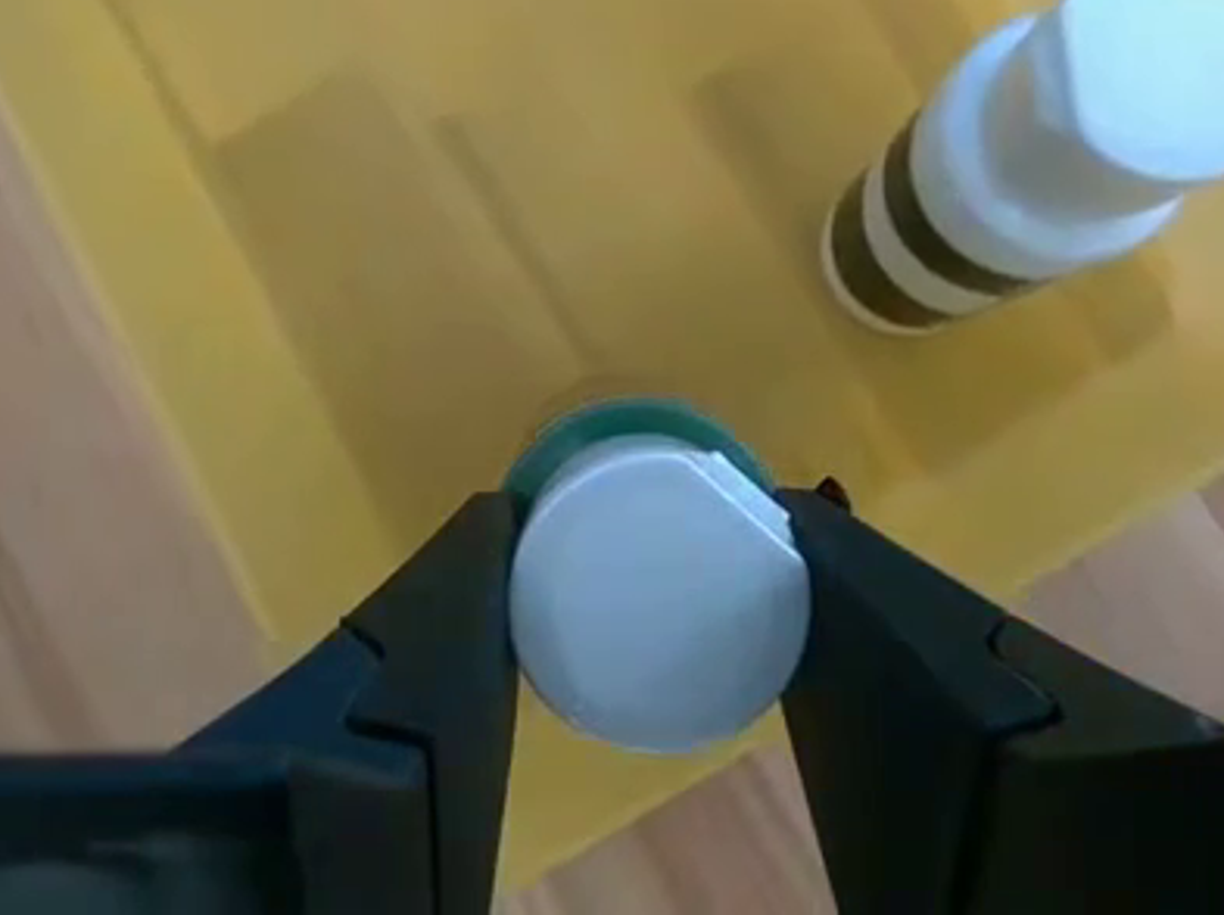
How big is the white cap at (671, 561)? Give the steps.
Actual span ≈ 2.7 cm
Edge pixels: (612, 742), (708, 452)
Span in pixels = √((708 − 612)² + (742 − 452)²) = 305 px
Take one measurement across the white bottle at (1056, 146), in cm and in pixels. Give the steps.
Actual span ≈ 3.3 cm
Edge pixels: (984, 38), (1126, 250)
Span in pixels = √((1126 − 984)² + (250 − 38)²) = 255 px
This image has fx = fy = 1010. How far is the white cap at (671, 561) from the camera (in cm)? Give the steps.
Distance = focal length × actual span ÷ span in pixels = 1010 × 2.7 ÷ 305 = 8.9 cm
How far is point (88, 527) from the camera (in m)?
0.208
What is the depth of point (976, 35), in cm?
21.2
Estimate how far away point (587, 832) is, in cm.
19.7
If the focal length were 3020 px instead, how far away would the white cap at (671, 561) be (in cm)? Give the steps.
Distance = focal length × actual span ÷ span in pixels = 3020 × 2.7 ÷ 305 = 26.7 cm
